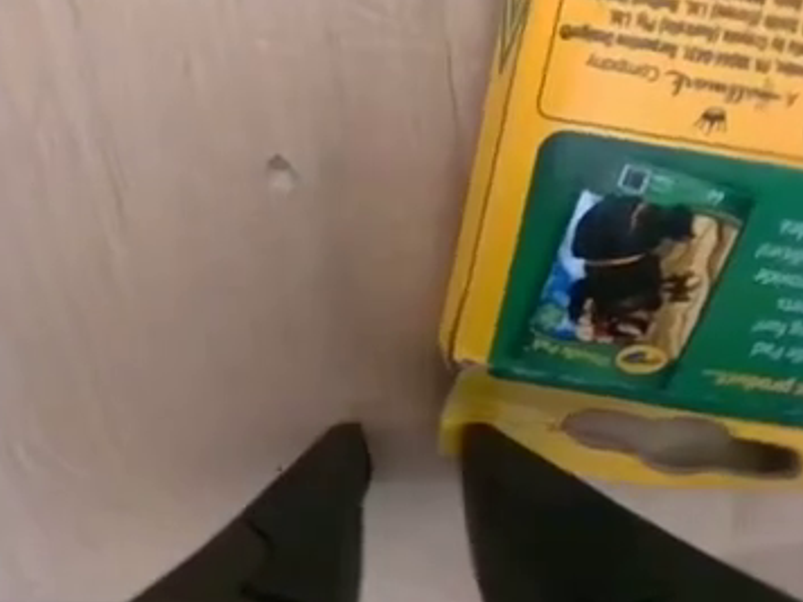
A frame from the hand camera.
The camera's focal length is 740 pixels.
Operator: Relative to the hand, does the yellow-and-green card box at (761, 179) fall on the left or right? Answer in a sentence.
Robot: Measured against the claw, the yellow-and-green card box at (761, 179) lies right.
